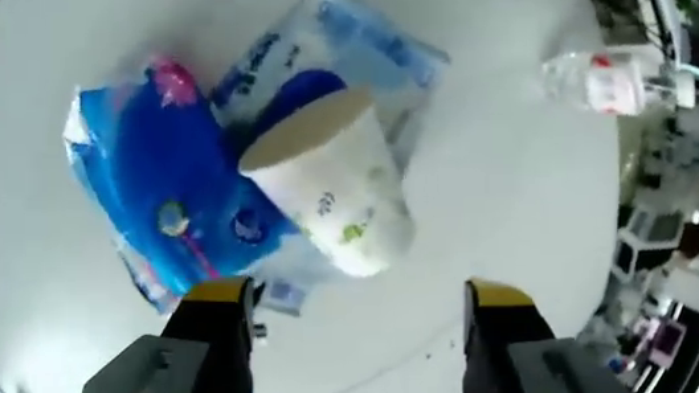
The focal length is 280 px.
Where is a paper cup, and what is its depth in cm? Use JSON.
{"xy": [322, 163], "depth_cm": 10.0}
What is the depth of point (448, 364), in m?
0.283
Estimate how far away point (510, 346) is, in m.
0.058
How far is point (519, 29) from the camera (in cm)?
22.9
